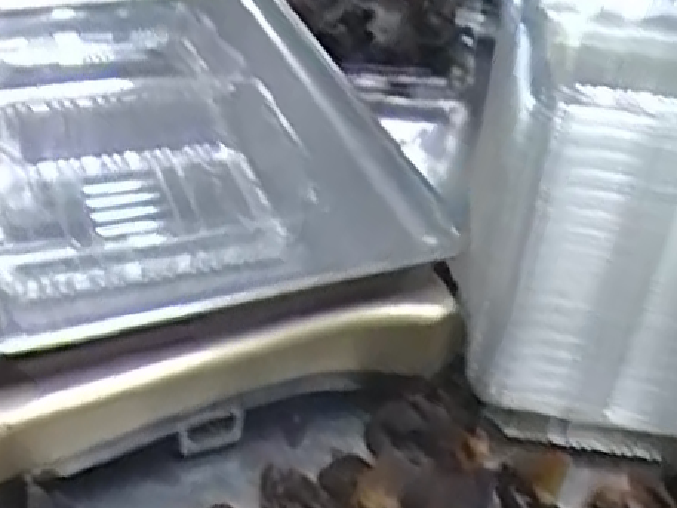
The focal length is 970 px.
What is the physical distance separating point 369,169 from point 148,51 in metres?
0.205

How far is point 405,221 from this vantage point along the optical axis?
52.0cm

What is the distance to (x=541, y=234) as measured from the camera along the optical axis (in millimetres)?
464

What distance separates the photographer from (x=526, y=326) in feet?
1.646

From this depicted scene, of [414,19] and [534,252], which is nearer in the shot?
[534,252]

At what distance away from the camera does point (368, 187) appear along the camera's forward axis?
1.770 ft

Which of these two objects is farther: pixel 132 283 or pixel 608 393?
pixel 608 393

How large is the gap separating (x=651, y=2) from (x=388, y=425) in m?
0.351

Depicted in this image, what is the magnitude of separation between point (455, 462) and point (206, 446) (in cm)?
13.4

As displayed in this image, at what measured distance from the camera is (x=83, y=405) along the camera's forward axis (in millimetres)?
463

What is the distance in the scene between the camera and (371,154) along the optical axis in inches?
21.97

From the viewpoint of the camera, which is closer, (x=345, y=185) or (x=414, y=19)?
(x=345, y=185)

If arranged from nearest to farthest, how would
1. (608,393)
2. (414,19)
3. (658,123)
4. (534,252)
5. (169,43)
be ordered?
(658,123)
(534,252)
(608,393)
(169,43)
(414,19)

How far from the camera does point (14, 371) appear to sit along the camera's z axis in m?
0.452

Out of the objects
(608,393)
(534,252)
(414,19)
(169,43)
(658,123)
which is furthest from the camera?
(414,19)

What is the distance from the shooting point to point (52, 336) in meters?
0.440

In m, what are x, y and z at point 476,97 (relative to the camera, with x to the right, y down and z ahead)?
(0.127, -0.144, 0.887)

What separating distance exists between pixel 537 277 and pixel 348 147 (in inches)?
5.51

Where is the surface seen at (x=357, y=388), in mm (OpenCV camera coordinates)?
(11, 76, 549)

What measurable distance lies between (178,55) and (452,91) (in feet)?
1.065

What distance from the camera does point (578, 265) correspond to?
48.3 centimetres

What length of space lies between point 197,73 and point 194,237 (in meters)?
0.171

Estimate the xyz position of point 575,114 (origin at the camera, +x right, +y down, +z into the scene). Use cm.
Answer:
(10.7, -6.3, 43.3)
